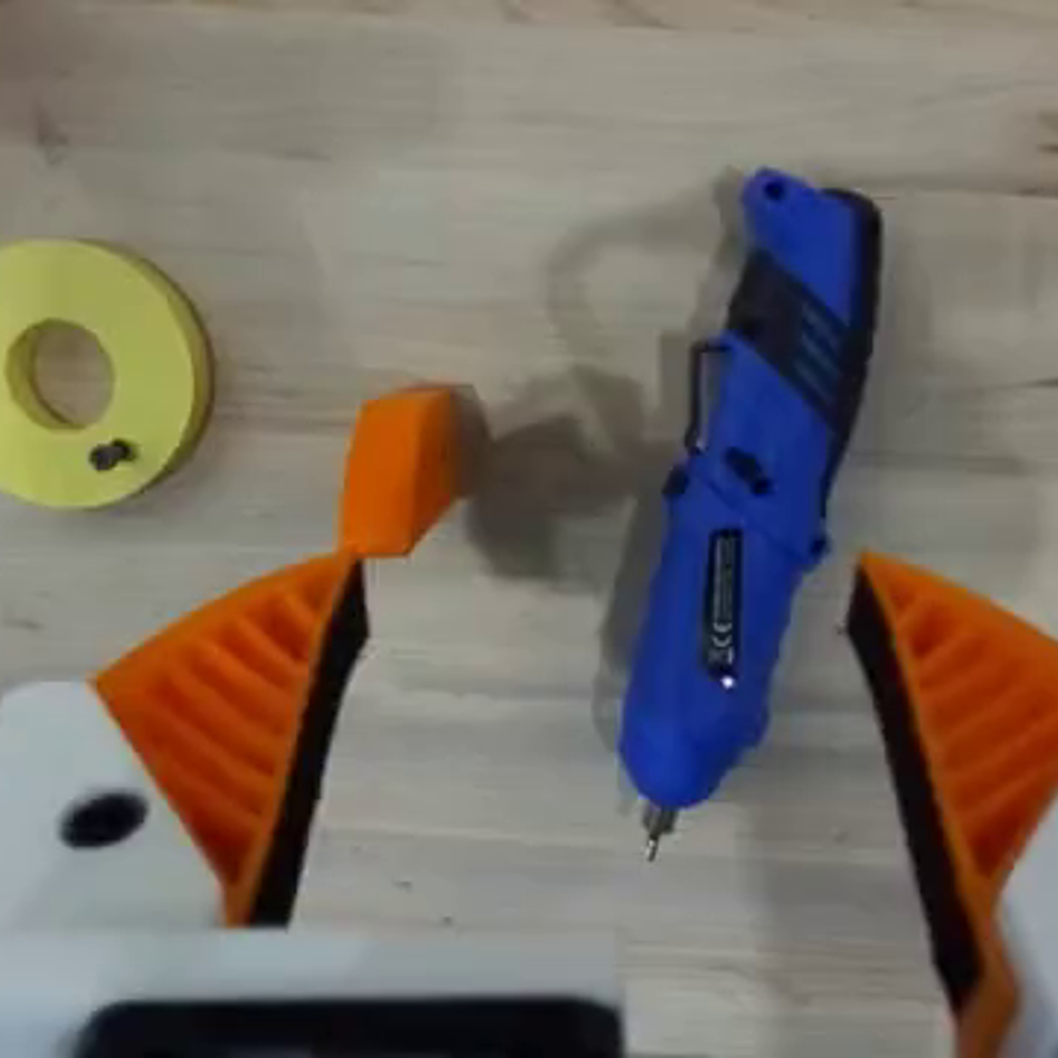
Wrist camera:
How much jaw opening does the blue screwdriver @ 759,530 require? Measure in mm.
51 mm.
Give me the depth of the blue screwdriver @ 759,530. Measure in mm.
332 mm.
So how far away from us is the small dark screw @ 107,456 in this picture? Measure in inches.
13.9 in.
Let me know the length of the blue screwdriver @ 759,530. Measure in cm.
20.1 cm.
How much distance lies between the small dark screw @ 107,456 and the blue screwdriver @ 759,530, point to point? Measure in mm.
214 mm.
